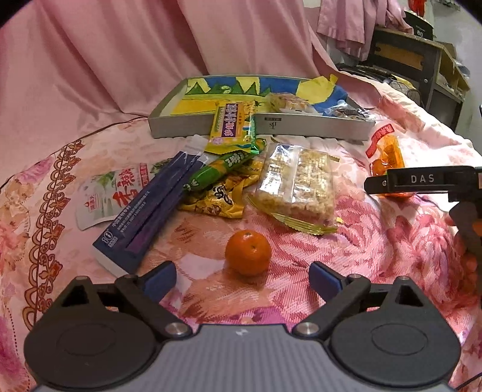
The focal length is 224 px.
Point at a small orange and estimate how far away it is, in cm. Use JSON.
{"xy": [248, 252], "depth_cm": 15.1}
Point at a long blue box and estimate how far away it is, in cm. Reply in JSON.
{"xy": [148, 211], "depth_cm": 18.2}
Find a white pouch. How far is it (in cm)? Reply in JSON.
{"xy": [105, 196], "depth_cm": 19.6}
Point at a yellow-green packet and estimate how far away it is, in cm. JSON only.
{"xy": [232, 127], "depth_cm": 24.9}
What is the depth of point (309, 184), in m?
0.207
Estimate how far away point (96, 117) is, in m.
0.381
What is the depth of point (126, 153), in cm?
28.4
